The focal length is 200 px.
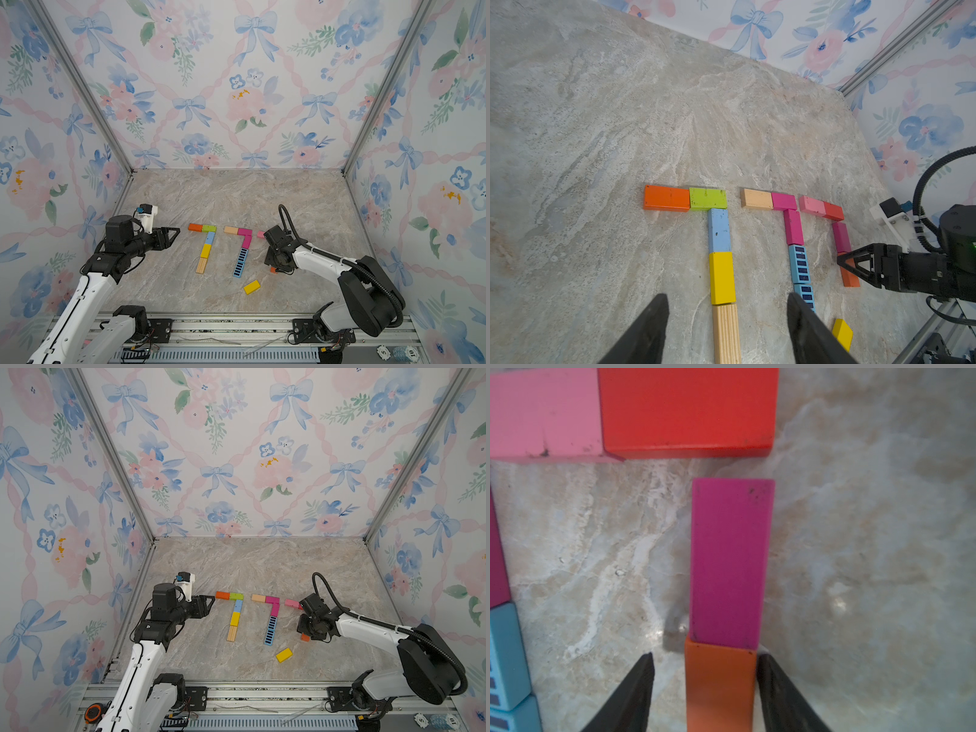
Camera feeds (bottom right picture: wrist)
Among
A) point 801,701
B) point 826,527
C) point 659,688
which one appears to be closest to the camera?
point 801,701

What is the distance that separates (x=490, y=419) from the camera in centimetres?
7.3

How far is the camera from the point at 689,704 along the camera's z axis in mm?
92

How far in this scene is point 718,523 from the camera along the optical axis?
7.5 cm

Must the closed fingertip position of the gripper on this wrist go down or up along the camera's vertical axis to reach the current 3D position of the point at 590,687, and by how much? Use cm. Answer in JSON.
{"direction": "down", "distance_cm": 2.6}

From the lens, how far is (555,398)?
0.071 m

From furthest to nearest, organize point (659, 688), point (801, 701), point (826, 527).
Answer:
1. point (659, 688)
2. point (826, 527)
3. point (801, 701)

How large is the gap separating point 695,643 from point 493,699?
132 mm

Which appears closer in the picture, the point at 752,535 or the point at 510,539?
the point at 752,535

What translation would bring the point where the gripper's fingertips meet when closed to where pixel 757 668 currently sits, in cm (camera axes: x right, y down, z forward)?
(2.2, 0.1, 0.2)

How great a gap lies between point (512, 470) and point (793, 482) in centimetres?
13.6

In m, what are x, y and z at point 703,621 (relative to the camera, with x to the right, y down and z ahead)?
(-0.013, 0.028, 0.083)

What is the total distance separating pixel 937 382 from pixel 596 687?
7.87 inches

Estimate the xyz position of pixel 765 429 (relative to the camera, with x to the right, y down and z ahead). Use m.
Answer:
(0.010, -0.036, 0.068)

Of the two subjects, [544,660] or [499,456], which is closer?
[499,456]

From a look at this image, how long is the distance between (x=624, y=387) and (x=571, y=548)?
76 mm

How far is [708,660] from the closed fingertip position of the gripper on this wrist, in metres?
0.011

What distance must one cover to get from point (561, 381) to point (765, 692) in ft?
0.455

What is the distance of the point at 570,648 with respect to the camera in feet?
0.357

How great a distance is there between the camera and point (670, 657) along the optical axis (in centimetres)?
10.5

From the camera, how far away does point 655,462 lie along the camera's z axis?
0.283ft

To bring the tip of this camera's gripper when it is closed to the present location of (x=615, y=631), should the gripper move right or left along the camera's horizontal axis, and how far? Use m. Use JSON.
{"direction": "left", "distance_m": 0.053}

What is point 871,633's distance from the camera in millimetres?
95

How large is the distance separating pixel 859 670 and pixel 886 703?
1.9cm

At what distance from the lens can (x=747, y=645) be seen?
0.275 ft

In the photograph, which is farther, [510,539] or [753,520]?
[510,539]

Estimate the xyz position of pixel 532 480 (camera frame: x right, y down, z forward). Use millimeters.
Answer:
(-101, -33, 92)
